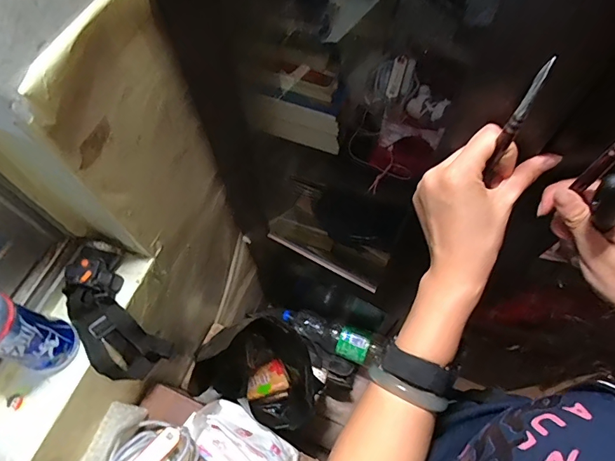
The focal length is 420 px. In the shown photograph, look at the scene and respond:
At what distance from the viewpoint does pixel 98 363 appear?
591mm

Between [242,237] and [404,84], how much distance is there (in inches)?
19.40

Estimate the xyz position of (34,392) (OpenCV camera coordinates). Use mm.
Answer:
(-364, 216, 562)

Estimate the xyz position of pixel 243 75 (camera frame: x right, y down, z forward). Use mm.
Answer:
(-78, -188, 512)

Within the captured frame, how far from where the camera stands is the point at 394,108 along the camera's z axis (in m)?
0.944

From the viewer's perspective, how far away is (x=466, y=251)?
341 millimetres

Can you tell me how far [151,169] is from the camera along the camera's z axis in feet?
1.866

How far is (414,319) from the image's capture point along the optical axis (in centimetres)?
35.7

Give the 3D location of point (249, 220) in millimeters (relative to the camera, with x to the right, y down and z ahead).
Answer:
(-118, -21, 855)

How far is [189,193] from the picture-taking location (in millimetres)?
690

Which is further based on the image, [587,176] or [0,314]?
[0,314]

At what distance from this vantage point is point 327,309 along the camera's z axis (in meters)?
1.229

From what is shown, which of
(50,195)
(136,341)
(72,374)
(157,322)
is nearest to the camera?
(50,195)

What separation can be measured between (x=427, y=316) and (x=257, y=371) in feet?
1.986

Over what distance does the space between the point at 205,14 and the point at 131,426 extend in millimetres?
615

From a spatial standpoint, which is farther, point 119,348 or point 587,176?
point 119,348

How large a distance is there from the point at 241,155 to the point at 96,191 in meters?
0.234

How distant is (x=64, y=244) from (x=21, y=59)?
1.133 ft

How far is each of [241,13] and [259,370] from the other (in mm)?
667

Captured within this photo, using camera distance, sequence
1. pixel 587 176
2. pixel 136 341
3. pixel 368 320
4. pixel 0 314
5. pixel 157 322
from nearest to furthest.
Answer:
pixel 587 176 → pixel 0 314 → pixel 136 341 → pixel 157 322 → pixel 368 320

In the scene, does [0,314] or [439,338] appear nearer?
[439,338]

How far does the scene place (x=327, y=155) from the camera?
66.1 centimetres

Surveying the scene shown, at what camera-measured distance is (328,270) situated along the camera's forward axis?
827 millimetres
